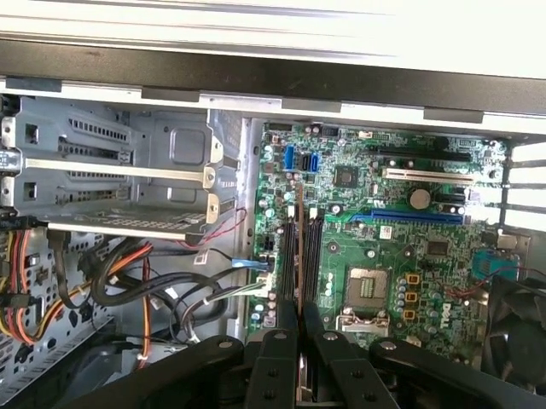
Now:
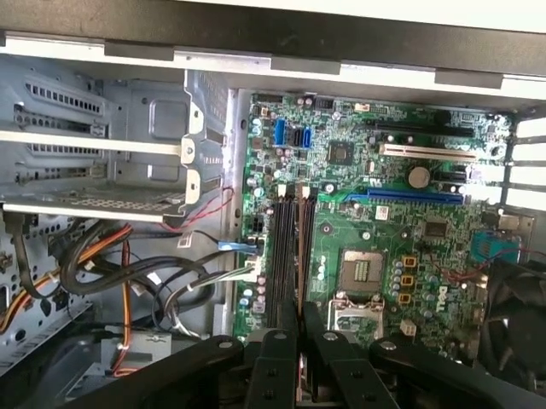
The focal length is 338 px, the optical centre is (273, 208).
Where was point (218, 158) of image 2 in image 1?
[233, 181]
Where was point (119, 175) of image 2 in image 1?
[142, 197]
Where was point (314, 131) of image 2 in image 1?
[321, 157]
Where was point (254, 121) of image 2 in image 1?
[266, 148]
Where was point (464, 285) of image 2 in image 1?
[467, 302]
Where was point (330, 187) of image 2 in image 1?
[336, 208]
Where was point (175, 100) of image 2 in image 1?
[193, 128]
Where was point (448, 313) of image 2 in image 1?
[452, 330]
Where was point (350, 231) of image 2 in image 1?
[355, 249]
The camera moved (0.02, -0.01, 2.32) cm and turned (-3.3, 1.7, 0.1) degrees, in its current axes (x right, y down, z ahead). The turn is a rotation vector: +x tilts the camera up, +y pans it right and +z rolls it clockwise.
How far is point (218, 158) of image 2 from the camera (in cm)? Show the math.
Match in image 1: (233, 181)
Lens distortion: small
With the camera's turn undone = (233, 181) rotated by (3.3, -1.7, -0.1) degrees = (222, 161)
Shift in x = 222 - 218 = 4 px, too small to triangulate
Estimated depth ~ 27.8 cm
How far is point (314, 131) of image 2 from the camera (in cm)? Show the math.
Match in image 1: (321, 157)
Lens distortion: small
With the camera's turn undone = (321, 157) rotated by (3.3, -1.7, -0.1) degrees = (311, 137)
Shift in y = 137 - 131 = 6 px, too small to triangulate
Estimated depth ~ 30.7 cm
